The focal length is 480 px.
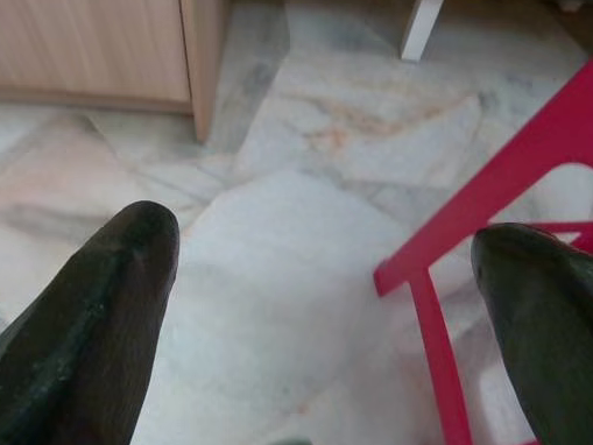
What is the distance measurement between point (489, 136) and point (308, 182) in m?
0.34

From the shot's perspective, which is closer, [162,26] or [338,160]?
[162,26]

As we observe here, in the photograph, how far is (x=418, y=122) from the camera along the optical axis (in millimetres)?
825

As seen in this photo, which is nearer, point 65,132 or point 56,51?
point 56,51

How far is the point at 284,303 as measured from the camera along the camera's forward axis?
0.63 meters

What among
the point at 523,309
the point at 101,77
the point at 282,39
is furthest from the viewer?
the point at 282,39

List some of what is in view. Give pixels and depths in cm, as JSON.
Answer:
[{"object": "red stool", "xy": [570, 127], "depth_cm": 32.5}]

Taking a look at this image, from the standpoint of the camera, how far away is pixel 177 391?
558 millimetres

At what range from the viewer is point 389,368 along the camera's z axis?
0.60 m

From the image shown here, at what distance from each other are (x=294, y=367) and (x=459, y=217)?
0.27 metres

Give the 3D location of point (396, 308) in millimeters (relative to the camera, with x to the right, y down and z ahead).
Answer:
(135, 115, 642)

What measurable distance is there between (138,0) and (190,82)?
13.0 cm

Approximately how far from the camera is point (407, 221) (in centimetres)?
71.9

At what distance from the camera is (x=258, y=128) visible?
78.0 centimetres

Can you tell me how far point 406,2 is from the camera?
1.00 meters

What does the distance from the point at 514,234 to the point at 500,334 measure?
0.02m

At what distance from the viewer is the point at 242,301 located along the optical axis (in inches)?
24.60

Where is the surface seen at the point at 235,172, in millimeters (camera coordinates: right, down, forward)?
(-93, -76, 729)
